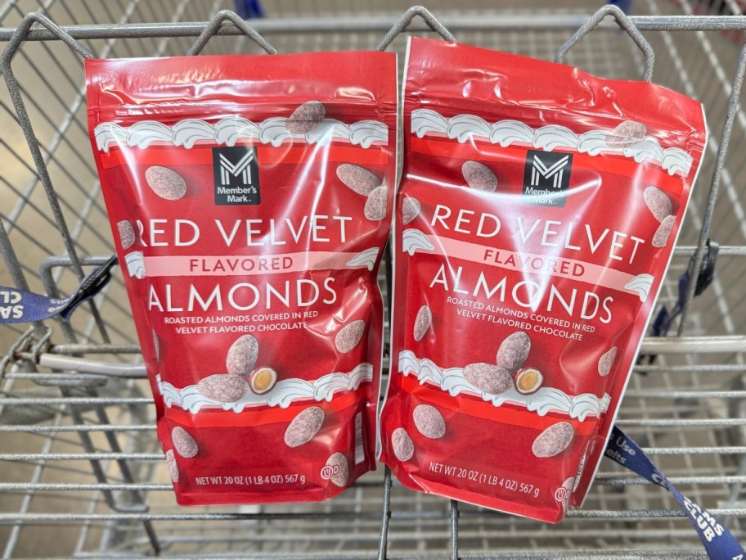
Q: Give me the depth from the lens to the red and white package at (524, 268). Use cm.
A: 49.8
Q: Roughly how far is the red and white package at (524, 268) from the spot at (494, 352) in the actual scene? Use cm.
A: 5.3
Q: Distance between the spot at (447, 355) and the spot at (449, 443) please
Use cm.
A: 5.4
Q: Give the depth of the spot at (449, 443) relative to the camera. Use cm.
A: 51.9
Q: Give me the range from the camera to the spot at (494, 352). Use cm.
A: 50.5
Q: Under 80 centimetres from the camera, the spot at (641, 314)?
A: Yes
